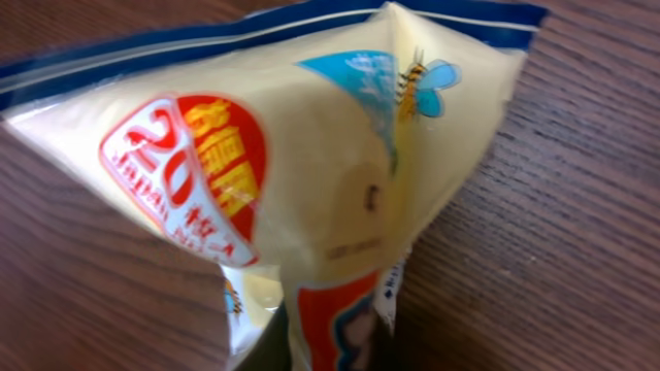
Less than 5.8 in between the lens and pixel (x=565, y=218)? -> yes
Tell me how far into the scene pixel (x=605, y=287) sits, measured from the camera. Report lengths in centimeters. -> 10 cm.
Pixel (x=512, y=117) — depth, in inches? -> About 4 in.
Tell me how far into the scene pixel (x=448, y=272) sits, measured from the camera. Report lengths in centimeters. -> Somewhere near 12 cm.
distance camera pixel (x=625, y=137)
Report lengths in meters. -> Depth: 0.10 m.
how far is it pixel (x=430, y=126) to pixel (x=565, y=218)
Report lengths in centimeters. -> Somewhere around 5 cm.
